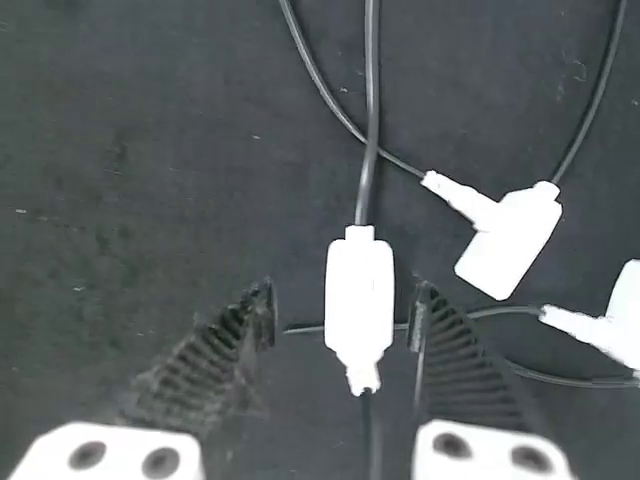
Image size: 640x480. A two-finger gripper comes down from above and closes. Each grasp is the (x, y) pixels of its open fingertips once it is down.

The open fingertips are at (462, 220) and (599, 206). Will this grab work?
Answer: No

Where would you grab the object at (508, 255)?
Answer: [[486, 305], [503, 170]]

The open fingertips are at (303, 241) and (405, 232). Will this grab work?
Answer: Yes

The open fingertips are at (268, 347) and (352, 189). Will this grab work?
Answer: No

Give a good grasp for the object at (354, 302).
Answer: [[302, 291], [411, 293]]

